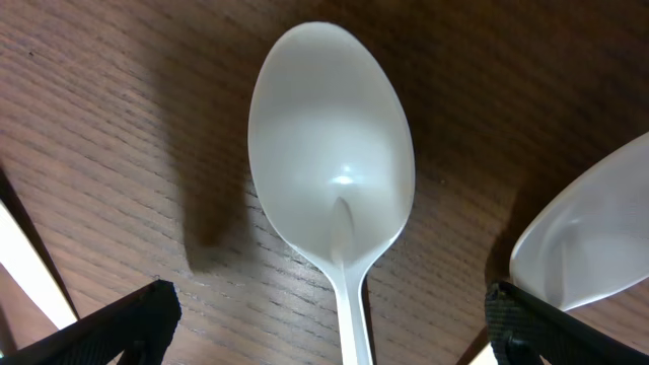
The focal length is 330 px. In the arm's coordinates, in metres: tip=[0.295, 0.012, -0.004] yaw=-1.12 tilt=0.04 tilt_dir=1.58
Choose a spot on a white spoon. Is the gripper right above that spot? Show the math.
White spoon: pixel (332, 160)
Spot straight below the gripper: (325, 276)
Offset right in the image ≈ 0.001 m
Offset up in the image ≈ 0.042 m
Image right, in the arm's axes = (cos(yaw), sin(yaw)) = (cos(-1.12), sin(-1.12)) = (0.436, -0.900)
Image up, in the arm's axes = (-sin(yaw), cos(yaw)) = (0.900, 0.436)
Move = offset right × image right + offset up × image up = 0.001 × (0.436, -0.900) + 0.042 × (0.900, 0.436) = (0.038, 0.017) m
Goal = tip + move = (0.295, 0.012) + (0.038, 0.017) = (0.333, 0.029) m
Distance to move = √(0.038² + 0.017²) = 0.042 m
Lined up (within 0.02 m)? 0.042 ≥ 0.02, so no
